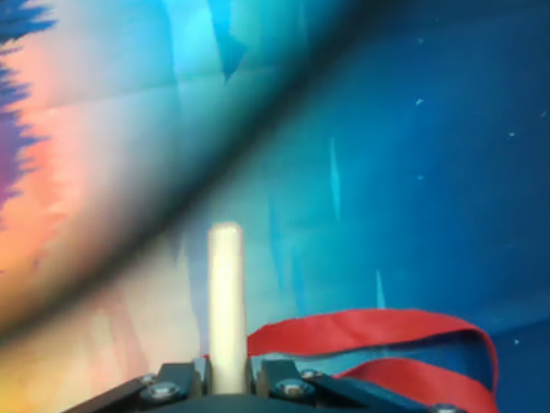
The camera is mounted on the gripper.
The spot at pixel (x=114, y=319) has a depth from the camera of 43.8 centimeters.
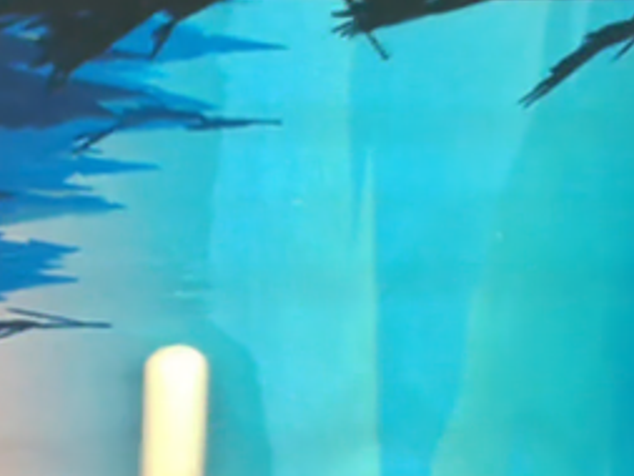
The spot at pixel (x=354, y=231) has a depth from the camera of 28.5 centimeters.
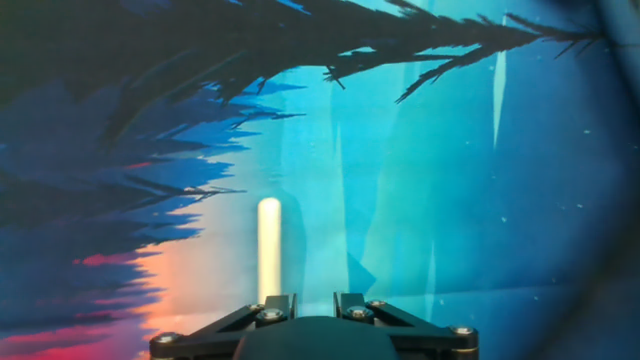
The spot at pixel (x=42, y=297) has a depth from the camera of 29.0 centimeters.
